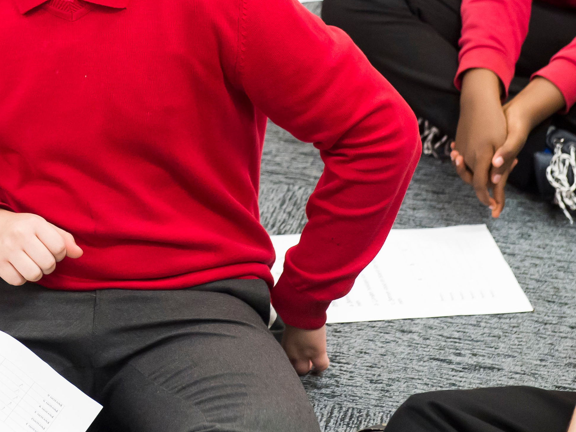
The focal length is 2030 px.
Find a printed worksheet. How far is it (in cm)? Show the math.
Location: (426, 278)
Edge pixels: (272, 278), (511, 275)
Span in pixels = √((511 − 272)² + (278 − 275)²) = 239 px
Actual span ≈ 29.4 cm
Distance = focal length × actual span ÷ span in pixels = 2030 × 29.4 ÷ 239 = 249.7 cm
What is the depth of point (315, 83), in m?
2.147
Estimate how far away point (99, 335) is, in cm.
217.3
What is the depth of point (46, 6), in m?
2.182
